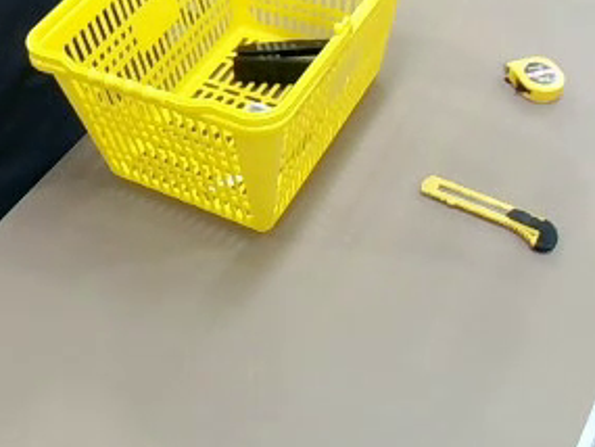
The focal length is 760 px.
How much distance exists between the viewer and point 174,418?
612 mm

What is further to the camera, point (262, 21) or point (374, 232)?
point (262, 21)

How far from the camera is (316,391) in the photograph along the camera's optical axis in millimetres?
627

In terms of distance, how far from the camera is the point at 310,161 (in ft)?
2.415

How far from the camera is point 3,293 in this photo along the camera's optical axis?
69.1 cm

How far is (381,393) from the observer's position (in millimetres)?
626

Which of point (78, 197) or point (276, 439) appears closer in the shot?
point (276, 439)

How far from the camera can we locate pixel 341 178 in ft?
2.538

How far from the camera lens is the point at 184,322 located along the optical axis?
0.670 metres

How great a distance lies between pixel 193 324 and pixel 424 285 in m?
0.216

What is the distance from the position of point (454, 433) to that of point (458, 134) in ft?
1.136

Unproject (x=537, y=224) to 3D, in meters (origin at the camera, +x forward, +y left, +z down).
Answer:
(0.721, -0.237, -0.003)

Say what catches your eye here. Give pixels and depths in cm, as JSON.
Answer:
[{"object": "knife", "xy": [487, 212], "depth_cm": 73.8}]

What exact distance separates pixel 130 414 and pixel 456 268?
0.328m

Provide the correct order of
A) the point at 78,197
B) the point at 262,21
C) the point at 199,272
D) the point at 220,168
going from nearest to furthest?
the point at 220,168 < the point at 199,272 < the point at 78,197 < the point at 262,21

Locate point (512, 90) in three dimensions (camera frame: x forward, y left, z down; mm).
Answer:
(860, -254, -158)

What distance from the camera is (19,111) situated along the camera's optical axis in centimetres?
85.8

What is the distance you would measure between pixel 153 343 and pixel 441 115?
409mm
